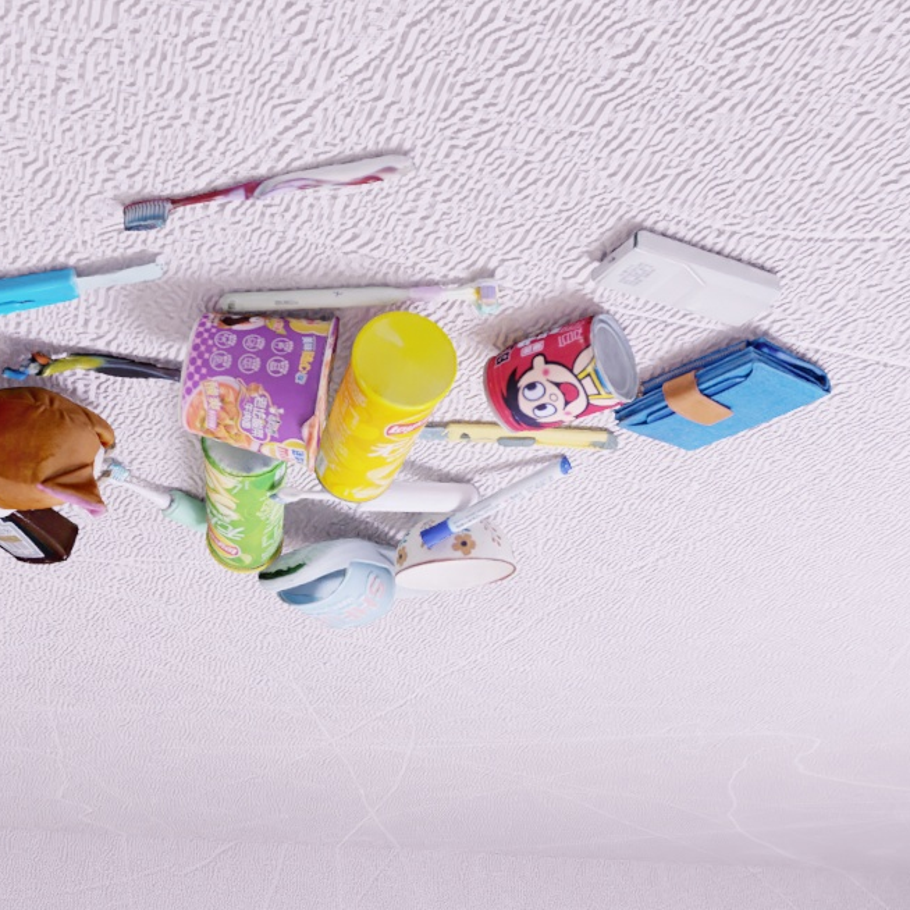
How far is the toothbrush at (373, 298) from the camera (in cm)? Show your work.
Edge pixels: (221, 296), (501, 296)
True size across the line of sight ≈ 18.9 cm
Size in the image = 501 - 221 = 280 px
Focal length ≈ 1280 px
Distance from the camera = focal length · true size / size in the image = 1280 · 18.9 / 280 = 86.4 cm
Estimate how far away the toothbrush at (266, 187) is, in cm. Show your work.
Edge pixels: (123, 219), (412, 164)
True size across the line of sight ≈ 17.6 cm
Size in the image = √((412 - 123)² + (219 - 164)²) = 294 px
Distance from the camera = focal length · true size / size in the image = 1280 · 17.6 / 294 = 76.6 cm
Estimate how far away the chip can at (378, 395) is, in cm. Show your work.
Edge pixels: (417, 313), (351, 503)
True size across the line of sight ≈ 14.7 cm
Size in the image = √((417 - 351)² + (503 - 313)²) = 201 px
Distance from the camera = focal length · true size / size in the image = 1280 · 14.7 / 201 = 93.6 cm
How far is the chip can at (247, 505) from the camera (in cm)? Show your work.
Edge pixels: (241, 448), (241, 573)
True size across the line of sight ≈ 10.5 cm
Size in the image = 573 - 448 = 125 px
Distance from the camera = focal length · true size / size in the image = 1280 · 10.5 / 125 = 107.5 cm
